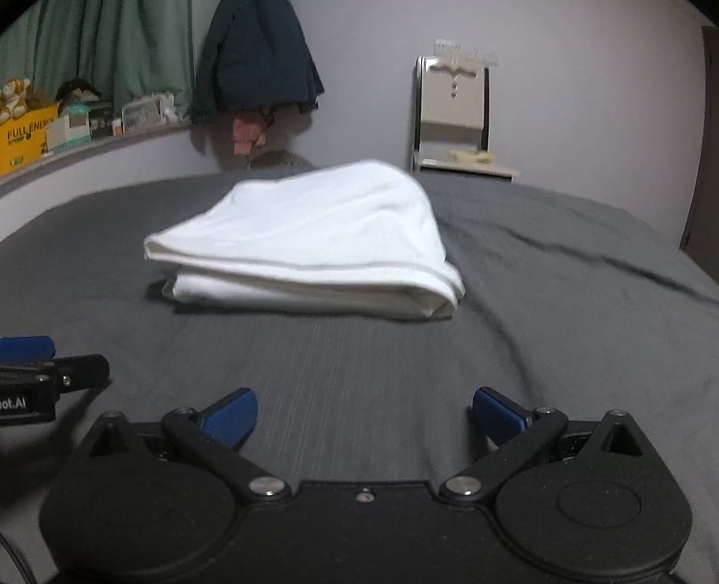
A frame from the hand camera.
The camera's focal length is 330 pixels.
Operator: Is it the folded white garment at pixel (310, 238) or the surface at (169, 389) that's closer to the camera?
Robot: The surface at (169, 389) is closer to the camera.
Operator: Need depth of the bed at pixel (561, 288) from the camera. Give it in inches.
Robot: 10.0 inches, roughly.
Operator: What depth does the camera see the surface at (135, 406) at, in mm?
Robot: Around 144 millimeters.
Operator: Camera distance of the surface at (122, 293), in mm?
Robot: The camera is 242 millimeters from the surface at (122, 293).
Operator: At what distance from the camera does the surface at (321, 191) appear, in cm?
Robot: The camera is 27.8 centimeters from the surface at (321, 191).
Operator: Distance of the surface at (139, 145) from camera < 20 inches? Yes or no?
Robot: No.
